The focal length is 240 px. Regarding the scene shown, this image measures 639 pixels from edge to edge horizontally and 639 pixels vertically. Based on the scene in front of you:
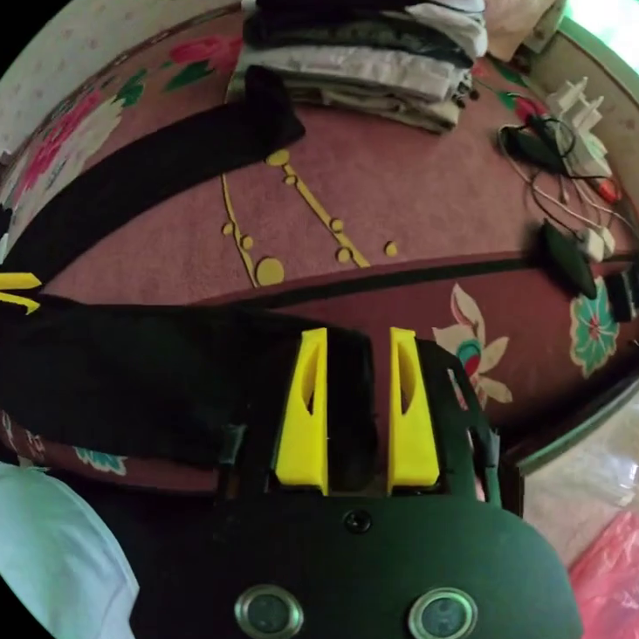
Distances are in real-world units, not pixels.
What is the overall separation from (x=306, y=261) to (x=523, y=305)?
386 millimetres

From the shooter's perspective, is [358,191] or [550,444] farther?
[358,191]

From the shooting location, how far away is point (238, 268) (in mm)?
373

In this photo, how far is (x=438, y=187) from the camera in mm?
373

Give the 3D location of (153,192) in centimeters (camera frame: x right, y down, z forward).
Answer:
(-33.6, -25.1, 39.7)

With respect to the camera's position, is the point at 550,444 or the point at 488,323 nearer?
the point at 550,444

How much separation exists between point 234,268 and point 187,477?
1.236 feet

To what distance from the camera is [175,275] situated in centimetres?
38.0

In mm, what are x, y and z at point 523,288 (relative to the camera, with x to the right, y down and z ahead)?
(364, -63, 344)

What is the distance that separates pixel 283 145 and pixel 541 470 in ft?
2.050

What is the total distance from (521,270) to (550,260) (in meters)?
0.063

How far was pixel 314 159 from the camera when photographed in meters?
0.391

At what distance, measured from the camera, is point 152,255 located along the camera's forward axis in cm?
38.8

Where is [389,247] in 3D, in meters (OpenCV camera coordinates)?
(0.107, -0.113, 0.363)

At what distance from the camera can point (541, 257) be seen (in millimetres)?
347

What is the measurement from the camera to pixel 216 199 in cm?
39.2

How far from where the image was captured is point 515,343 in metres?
0.336

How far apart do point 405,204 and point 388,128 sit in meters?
0.192

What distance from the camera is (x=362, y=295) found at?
1.172 feet

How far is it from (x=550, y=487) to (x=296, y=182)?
575 mm

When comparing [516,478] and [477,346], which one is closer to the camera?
[516,478]
